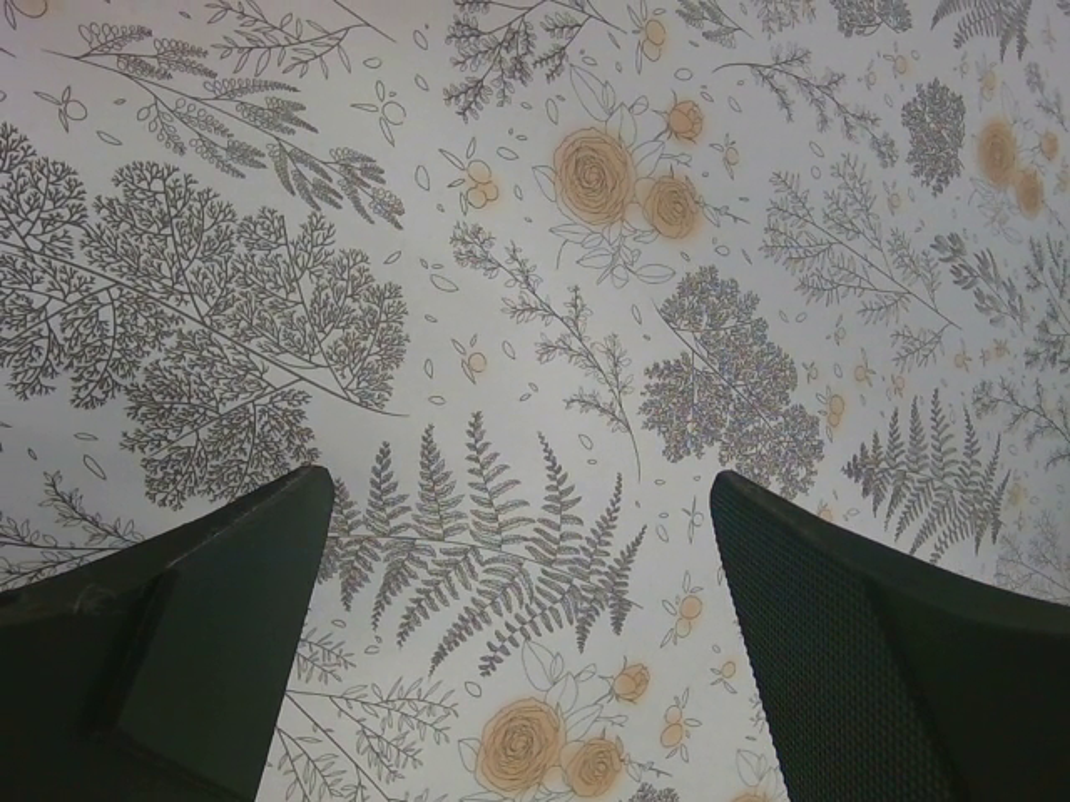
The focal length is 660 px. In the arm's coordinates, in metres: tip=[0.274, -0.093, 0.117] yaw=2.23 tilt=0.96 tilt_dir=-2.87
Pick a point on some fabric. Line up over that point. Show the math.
Fabric: at (529, 266)
Going straight down, the gripper lands at: (388, 451)
Gap right in the picture ≈ 0.055 m
Gap up in the picture ≈ 0.073 m
Picture right, in the arm's axes = (cos(yaw), sin(yaw)) = (cos(2.23), sin(2.23)) = (-0.612, 0.790)
Picture up, in the arm's axes = (-sin(yaw), cos(yaw)) = (-0.790, -0.612)
Move = gap right * picture right + gap up * picture up = 0.055 * (-0.612, 0.790) + 0.073 * (-0.790, -0.612) = (-0.091, -0.001) m
Target = tip + move = (0.274, -0.093) + (-0.091, -0.001) = (0.183, -0.094) m
Length of the move = sqrt((-0.091)^2 + (-0.001)^2) = 0.091 m
Lined up already (within 0.02 m)? 0.091 >= 0.02, so no
